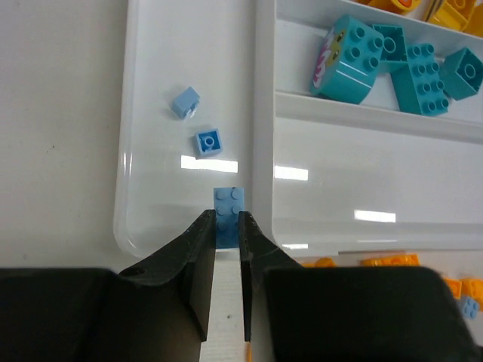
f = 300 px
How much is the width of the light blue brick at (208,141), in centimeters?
1.7 cm.
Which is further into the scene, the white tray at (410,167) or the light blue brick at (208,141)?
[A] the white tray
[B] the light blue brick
A
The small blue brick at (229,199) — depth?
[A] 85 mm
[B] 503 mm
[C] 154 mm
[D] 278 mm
C
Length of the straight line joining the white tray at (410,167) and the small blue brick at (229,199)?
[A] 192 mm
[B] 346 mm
A
